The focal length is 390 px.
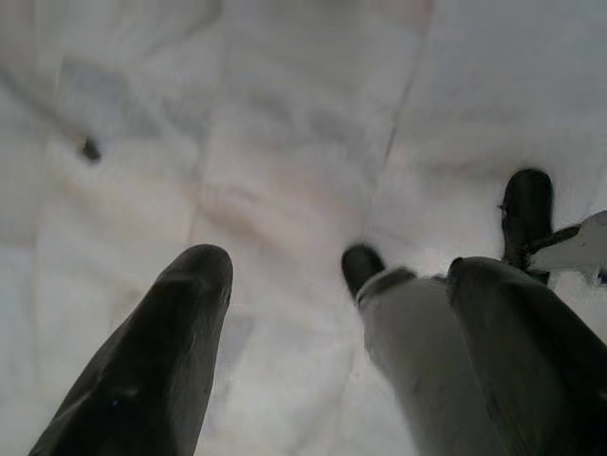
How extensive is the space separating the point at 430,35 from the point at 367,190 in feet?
0.860

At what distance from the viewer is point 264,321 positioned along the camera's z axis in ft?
2.165

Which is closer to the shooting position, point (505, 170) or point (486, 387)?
point (486, 387)

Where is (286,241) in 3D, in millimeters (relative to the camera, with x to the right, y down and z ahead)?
(-38, 19, 647)

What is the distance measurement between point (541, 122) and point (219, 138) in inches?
20.45

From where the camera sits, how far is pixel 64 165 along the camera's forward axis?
649 millimetres

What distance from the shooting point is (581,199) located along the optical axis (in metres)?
0.632

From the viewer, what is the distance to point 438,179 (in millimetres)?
629

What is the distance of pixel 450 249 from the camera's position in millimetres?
641

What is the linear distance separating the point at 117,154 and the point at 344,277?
43.2cm

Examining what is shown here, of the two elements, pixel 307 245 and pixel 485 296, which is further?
pixel 307 245

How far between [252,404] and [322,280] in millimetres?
252

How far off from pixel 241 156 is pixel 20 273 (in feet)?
1.450

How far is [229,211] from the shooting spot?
64.7 cm

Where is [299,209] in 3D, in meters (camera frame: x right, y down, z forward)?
(-0.018, -0.034, 0.642)

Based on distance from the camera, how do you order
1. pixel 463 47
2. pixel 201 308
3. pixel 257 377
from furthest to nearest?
pixel 257 377 > pixel 463 47 > pixel 201 308

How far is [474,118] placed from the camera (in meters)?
0.619

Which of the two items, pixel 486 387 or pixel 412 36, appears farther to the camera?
pixel 412 36

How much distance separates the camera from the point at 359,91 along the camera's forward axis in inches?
24.43

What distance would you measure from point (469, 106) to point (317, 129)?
245 mm

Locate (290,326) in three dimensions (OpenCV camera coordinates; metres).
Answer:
(-0.033, 0.163, 0.659)

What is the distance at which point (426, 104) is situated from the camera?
0.619m

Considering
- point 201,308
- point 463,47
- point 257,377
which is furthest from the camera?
point 257,377
